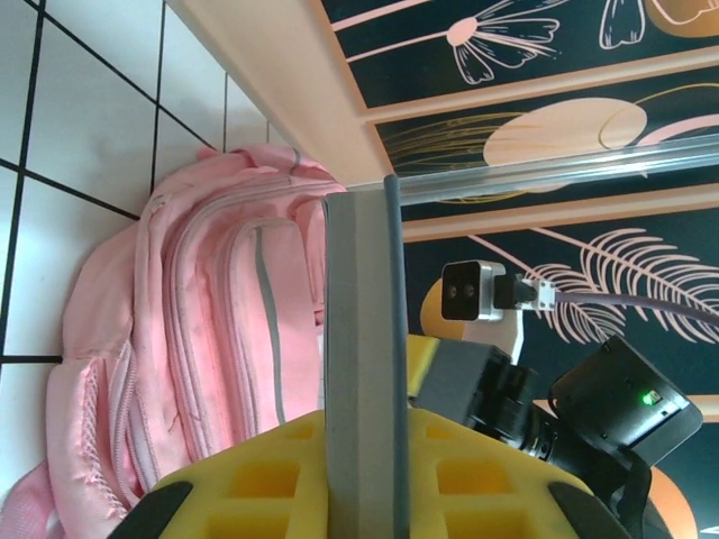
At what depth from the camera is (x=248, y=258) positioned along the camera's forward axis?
0.322 metres

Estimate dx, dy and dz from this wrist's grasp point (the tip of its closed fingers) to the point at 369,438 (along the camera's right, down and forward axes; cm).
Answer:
(0.0, -1.2, -3.3)

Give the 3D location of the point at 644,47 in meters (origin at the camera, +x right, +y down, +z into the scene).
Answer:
(0.343, -0.268, 0.525)

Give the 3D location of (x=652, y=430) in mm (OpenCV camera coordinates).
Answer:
(178, 96, 265)

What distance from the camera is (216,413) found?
0.288m

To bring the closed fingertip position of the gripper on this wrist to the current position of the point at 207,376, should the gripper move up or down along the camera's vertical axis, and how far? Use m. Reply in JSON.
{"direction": "down", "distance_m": 0.032}

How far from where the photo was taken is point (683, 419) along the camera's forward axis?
0.265m

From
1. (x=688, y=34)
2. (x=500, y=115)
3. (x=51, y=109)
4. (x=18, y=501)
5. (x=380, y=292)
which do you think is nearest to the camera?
(x=380, y=292)

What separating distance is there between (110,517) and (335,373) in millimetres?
233

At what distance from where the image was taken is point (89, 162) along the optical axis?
0.281 m

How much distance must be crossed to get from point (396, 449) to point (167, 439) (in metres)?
0.229

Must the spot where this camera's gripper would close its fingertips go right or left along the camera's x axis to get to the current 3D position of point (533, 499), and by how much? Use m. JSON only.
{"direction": "right", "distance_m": 0.022}

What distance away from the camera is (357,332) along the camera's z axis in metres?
0.064

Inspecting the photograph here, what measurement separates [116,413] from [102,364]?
26 millimetres

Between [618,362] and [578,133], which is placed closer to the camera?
[618,362]

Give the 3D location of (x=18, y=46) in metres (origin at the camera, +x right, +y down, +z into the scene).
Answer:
(-0.186, -0.124, 0.242)

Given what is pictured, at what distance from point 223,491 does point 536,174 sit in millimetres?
867

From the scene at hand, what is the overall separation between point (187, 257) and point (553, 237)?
0.711m

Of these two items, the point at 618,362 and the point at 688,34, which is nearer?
the point at 618,362

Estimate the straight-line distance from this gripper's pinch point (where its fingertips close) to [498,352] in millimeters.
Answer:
174

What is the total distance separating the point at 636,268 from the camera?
30.25 inches

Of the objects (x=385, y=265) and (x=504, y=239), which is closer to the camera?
(x=385, y=265)

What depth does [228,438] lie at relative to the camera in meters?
0.297

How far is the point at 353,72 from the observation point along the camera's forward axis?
21.58 inches

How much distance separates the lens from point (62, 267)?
0.256 metres

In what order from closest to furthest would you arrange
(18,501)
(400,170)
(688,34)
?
(18,501) < (688,34) < (400,170)

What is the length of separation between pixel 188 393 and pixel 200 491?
0.225 metres
